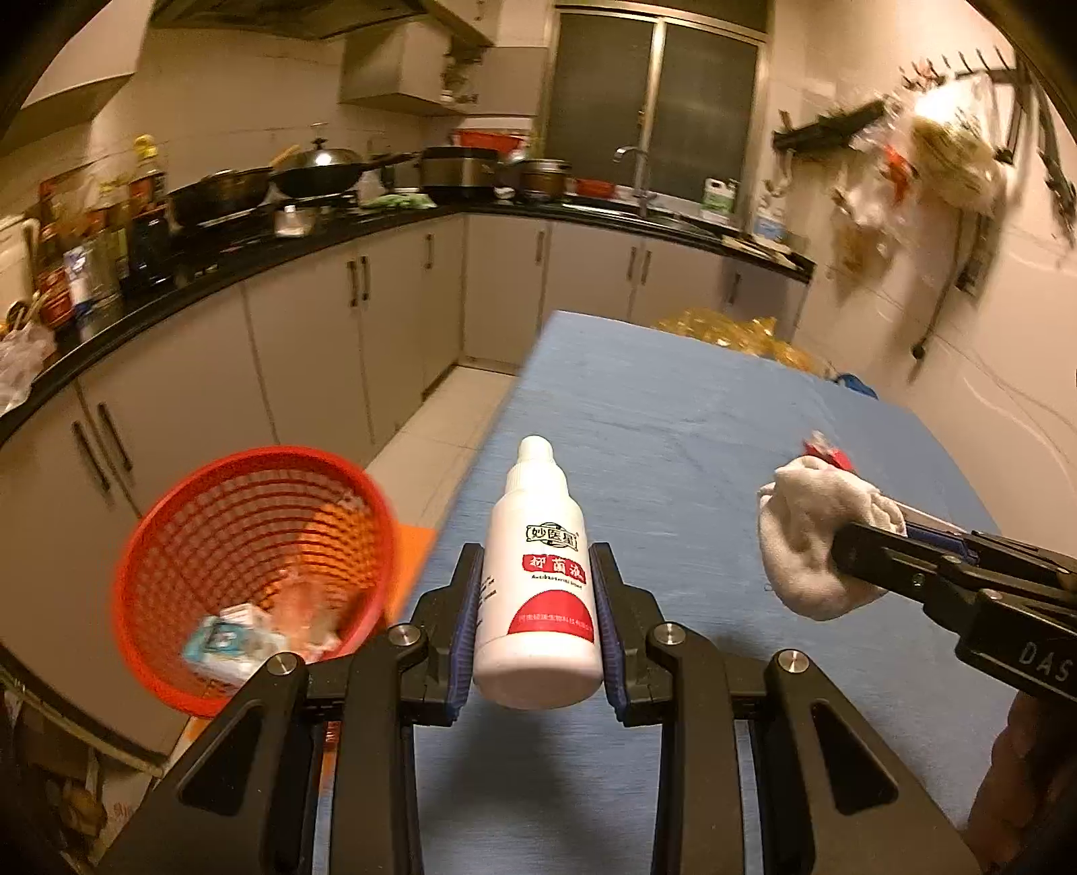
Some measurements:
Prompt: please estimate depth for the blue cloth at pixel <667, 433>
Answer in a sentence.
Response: Measured from the camera, the blue cloth at pixel <667, 433> is 350 mm away.

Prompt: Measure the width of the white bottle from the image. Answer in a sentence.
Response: The real width of the white bottle is roughly 27 mm.

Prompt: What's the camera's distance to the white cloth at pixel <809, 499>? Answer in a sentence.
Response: The z-distance from the camera to the white cloth at pixel <809, 499> is 128 mm.

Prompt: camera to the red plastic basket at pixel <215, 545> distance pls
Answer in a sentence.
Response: The red plastic basket at pixel <215, 545> is at a depth of 248 mm.

